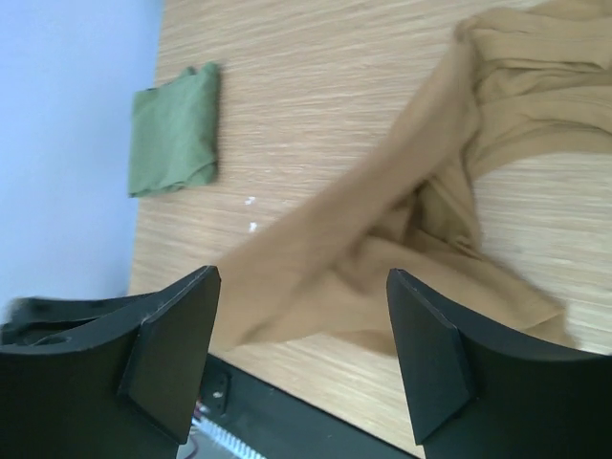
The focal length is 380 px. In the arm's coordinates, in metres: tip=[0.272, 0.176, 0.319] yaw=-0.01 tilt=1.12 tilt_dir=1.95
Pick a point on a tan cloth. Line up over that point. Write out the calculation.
Tan cloth: pixel (519, 88)
Going straight down, the gripper lands at: (475, 273)
Offset right in the picture ≈ 0.045 m
Offset up in the picture ≈ 0.186 m
Picture right, in the arm's axes = (cos(yaw), sin(yaw)) = (cos(-0.01), sin(-0.01)) = (1.000, -0.010)
Picture up, in the arm's axes = (-sin(yaw), cos(yaw)) = (0.010, 1.000)
Move = offset right × picture right + offset up × picture up = 0.045 × (1.000, -0.010) + 0.186 × (0.010, 1.000) = (0.047, 0.186) m
Goal = tip + move = (0.272, 0.176) + (0.047, 0.186) = (0.319, 0.362) m
Length of the move = √(0.047² + 0.186²) = 0.192 m
Lined up before the move (within 0.02 m)? 0.192 ≥ 0.02, so no
